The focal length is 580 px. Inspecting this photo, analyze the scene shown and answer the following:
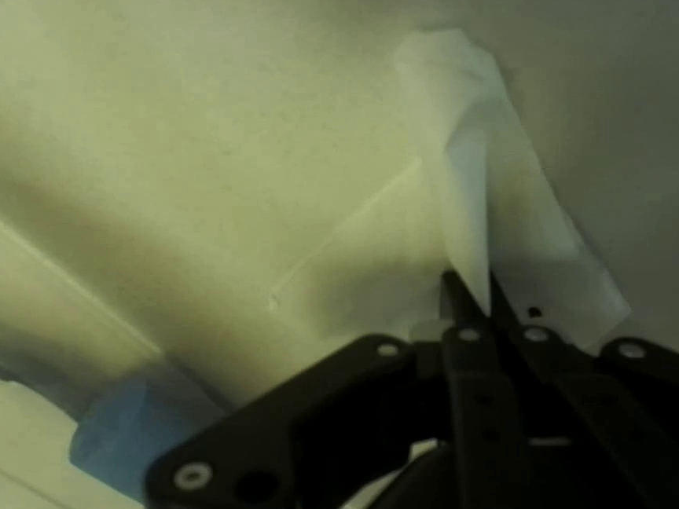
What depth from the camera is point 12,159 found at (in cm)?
14.9

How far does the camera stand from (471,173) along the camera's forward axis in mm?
141

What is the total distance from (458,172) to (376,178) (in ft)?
0.072

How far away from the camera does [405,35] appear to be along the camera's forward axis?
12.9 cm

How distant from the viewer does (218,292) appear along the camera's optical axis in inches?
6.79

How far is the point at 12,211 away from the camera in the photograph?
158 millimetres

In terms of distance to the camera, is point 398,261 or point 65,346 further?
point 65,346

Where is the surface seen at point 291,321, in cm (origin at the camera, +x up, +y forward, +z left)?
(-2.1, 17.7, 1.5)

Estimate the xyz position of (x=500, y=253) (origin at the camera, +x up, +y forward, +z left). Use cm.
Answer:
(0.0, 15.8, -4.5)

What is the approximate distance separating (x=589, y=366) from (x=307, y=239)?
0.080 meters

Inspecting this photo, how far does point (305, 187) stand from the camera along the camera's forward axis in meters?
0.152

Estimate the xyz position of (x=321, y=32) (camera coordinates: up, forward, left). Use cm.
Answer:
(5.0, 12.9, 0.4)

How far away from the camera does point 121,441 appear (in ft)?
0.559

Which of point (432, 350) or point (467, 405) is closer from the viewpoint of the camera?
point (467, 405)

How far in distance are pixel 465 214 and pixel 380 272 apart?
0.033m

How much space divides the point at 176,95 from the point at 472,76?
70mm

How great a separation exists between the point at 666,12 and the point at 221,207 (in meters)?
0.116

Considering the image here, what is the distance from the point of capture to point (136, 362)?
19.1 centimetres

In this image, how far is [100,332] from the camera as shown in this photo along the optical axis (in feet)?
0.599

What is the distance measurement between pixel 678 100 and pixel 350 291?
0.098m

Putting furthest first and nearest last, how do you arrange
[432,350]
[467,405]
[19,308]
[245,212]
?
[19,308]
[245,212]
[432,350]
[467,405]

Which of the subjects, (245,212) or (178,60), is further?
(245,212)

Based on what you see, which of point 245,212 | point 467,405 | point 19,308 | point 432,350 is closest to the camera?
point 467,405
